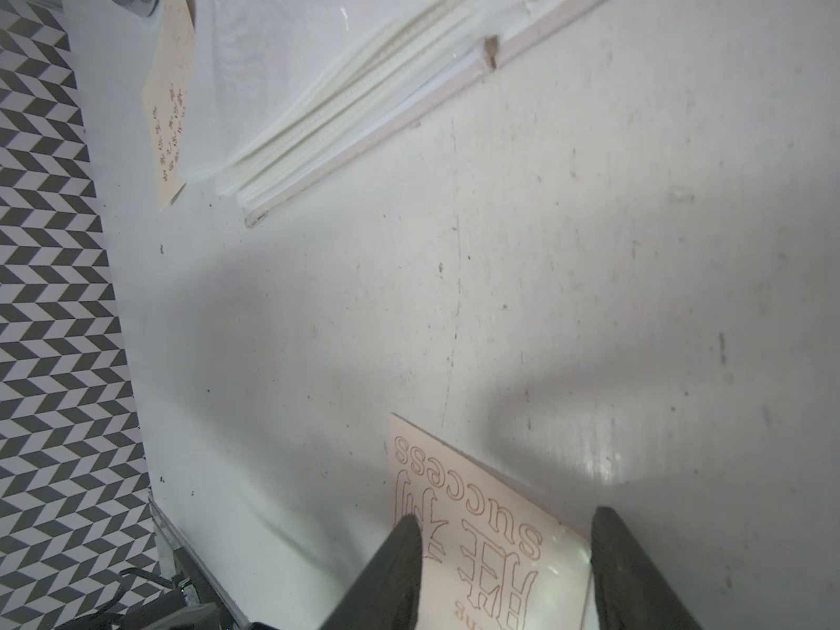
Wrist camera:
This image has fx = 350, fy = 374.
TCP to the partly inserted peach card at pixel (x=505, y=563) along tool axis - 0.010 metres
the partly inserted peach card at pixel (x=505, y=563) alignment move from the gripper's centerline - Right by 0.007 metres, down by 0.030 metres
